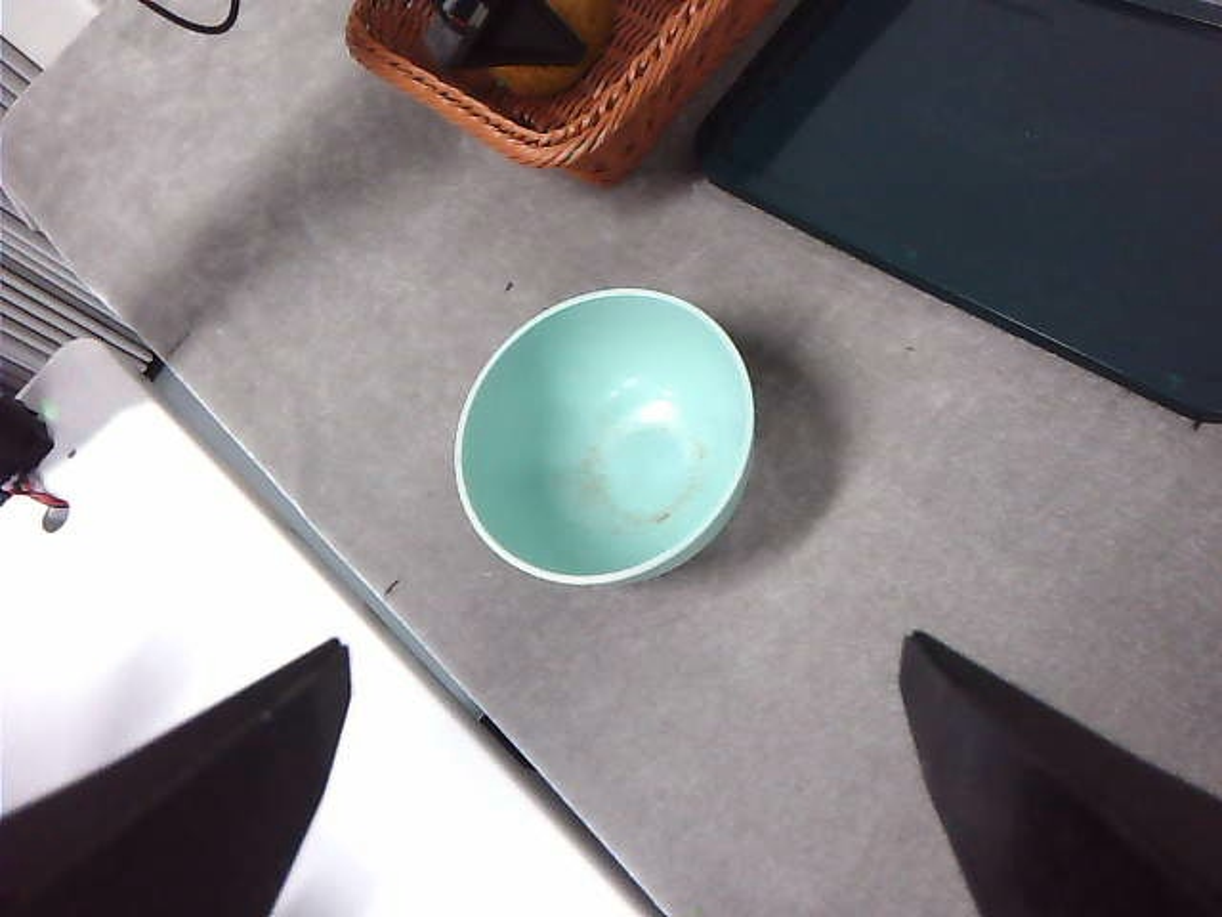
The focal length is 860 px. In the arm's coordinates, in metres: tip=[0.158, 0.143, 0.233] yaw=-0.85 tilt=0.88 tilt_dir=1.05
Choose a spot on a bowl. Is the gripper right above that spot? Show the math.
Bowl: at (606, 436)
Spot straight below the gripper: (843, 787)
Error right in the image ≈ -0.087 m
Error up in the image ≈ 0.145 m
Image right, in the arm's axes = (cos(yaw), sin(yaw)) = (cos(-0.85), sin(-0.85)) = (0.660, -0.751)
Image up, in the arm's axes = (-sin(yaw), cos(yaw)) = (0.751, 0.660)
Move = error right × image right + error up × image up = -0.087 × (0.660, -0.751) + 0.145 × (0.751, 0.660) = (0.051, 0.161) m
New position = tip + move = (0.158, 0.143) + (0.051, 0.161) = (0.209, 0.304) m
Distance to move = √(0.051² + 0.161²) = 0.169 m
Lined up (within 0.02 m)? 0.169 ≥ 0.02, so no
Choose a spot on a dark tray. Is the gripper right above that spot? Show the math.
Dark tray: at (993, 172)
Spot straight below the gripper: (843, 787)
Error right in the image ≈ 0.089 m
Error up in the image ≈ 0.240 m
Image right, in the arm's axes = (cos(yaw), sin(yaw)) = (cos(-0.85), sin(-0.85)) = (0.660, -0.751)
Image up, in the arm's axes = (-sin(yaw), cos(yaw)) = (0.751, 0.660)
Move = error right × image right + error up × image up = 0.089 × (0.660, -0.751) + 0.240 × (0.751, 0.660) = (0.239, 0.092) m
New position = tip + move = (0.158, 0.143) + (0.239, 0.092) = (0.397, 0.235) m
Distance to move = √(0.239² + 0.092²) = 0.256 m
Lined up (within 0.02 m)? 0.256 ≥ 0.02, so no
